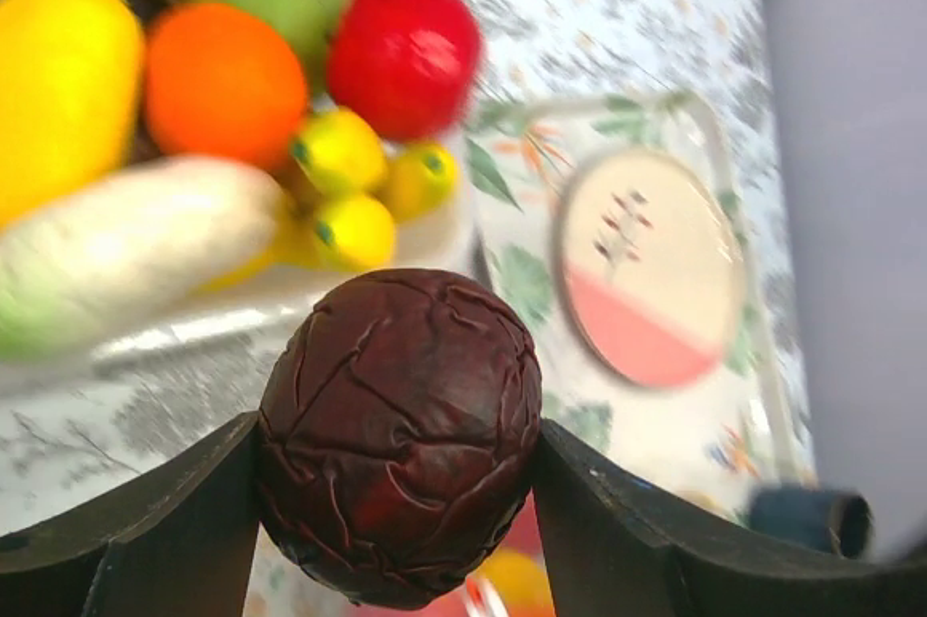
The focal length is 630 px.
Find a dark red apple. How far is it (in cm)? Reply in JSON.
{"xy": [406, 48], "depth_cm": 27.6}
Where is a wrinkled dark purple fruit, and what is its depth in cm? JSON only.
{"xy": [400, 411], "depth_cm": 11.7}
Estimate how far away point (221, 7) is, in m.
0.26
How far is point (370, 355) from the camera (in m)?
0.12
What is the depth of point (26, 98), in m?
0.23
